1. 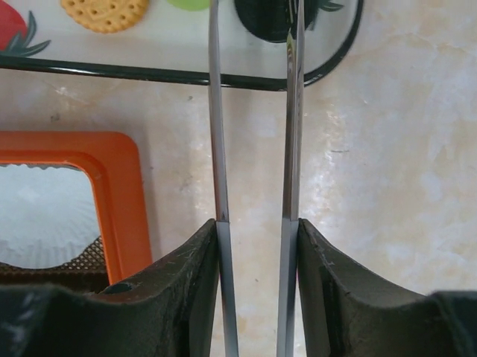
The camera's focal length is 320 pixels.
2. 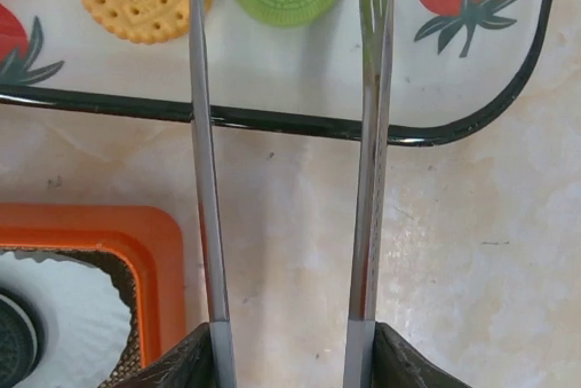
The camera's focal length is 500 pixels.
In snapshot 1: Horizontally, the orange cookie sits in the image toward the left.
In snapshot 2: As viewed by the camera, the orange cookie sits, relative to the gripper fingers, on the left.
